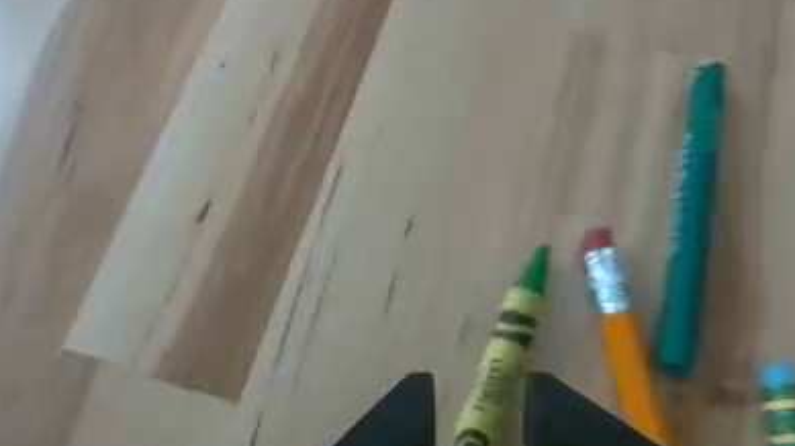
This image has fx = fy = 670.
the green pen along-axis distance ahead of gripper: 5.1 cm
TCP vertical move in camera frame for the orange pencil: up
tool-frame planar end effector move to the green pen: 5.1 cm to the right / 2.6 cm up
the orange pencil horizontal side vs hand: right
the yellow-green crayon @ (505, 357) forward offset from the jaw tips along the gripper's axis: 3.2 cm
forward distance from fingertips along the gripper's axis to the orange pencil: 4.1 cm
